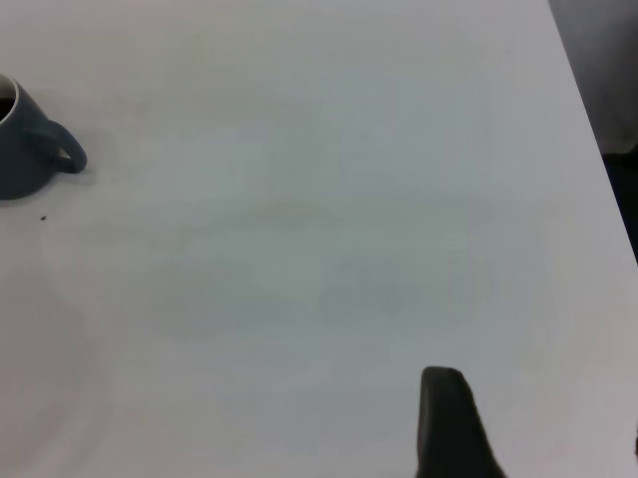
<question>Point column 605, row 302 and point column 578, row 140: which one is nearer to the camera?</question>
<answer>point column 605, row 302</answer>
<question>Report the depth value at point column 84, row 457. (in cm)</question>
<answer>45.5 centimetres</answer>
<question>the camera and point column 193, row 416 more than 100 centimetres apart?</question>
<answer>no</answer>
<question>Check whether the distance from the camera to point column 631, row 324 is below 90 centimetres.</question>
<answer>yes</answer>
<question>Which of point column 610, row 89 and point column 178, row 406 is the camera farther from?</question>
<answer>point column 610, row 89</answer>
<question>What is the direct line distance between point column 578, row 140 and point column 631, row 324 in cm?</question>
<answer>20.0 centimetres</answer>
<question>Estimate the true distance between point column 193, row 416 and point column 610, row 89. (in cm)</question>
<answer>135.8 centimetres</answer>
